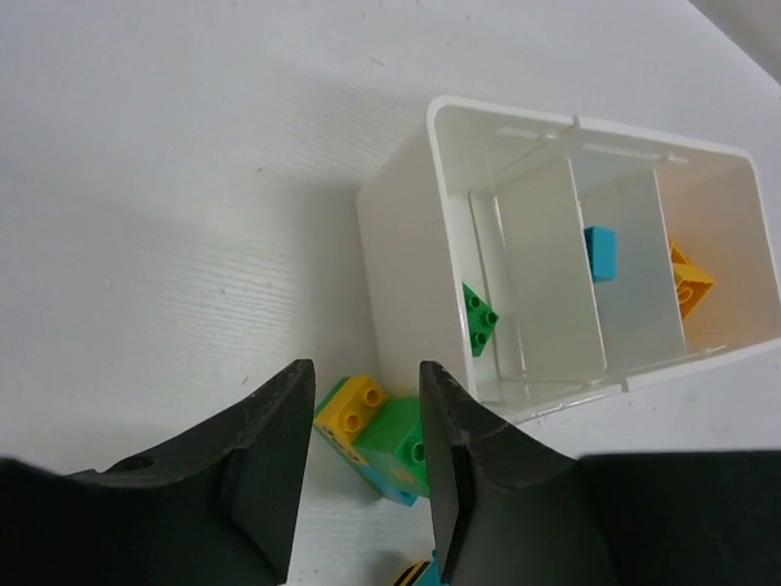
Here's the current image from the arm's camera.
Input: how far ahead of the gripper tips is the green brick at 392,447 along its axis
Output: about 0.3 in
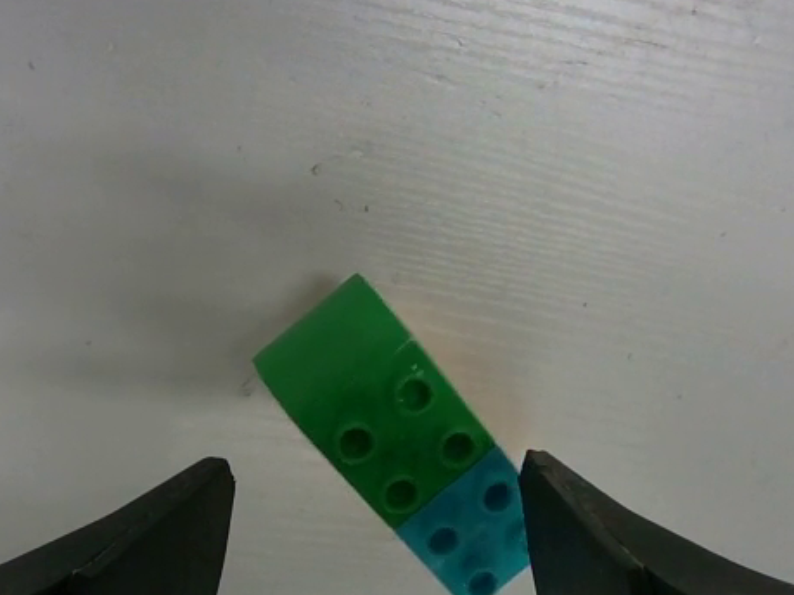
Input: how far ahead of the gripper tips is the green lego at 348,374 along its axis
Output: about 0.5 in
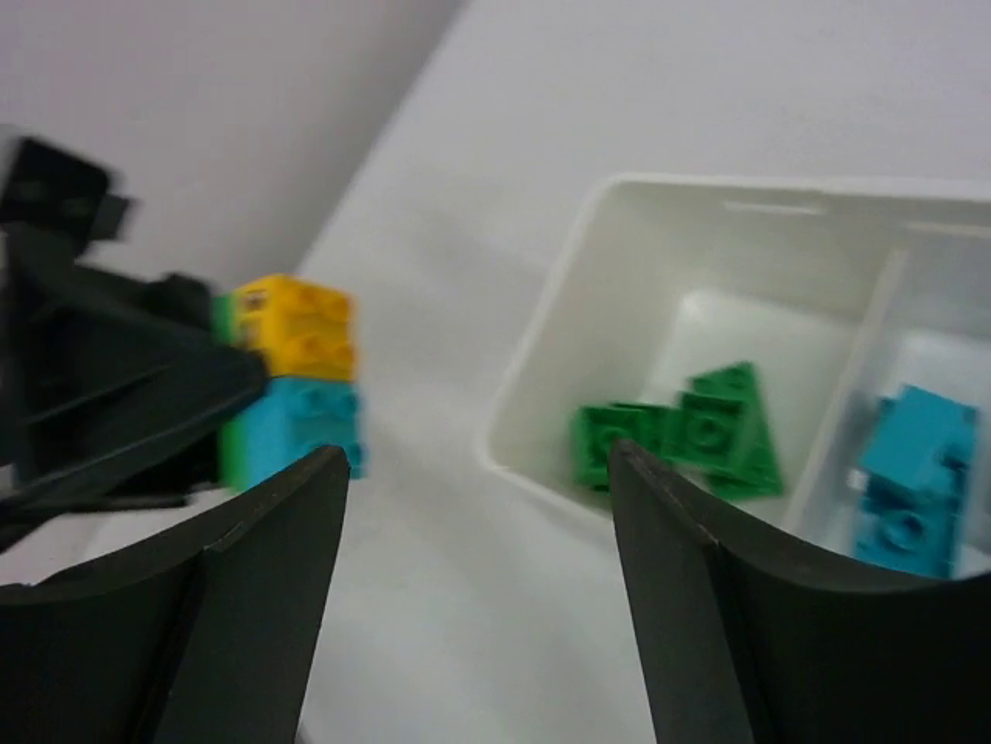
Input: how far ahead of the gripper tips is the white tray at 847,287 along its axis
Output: about 4.4 in
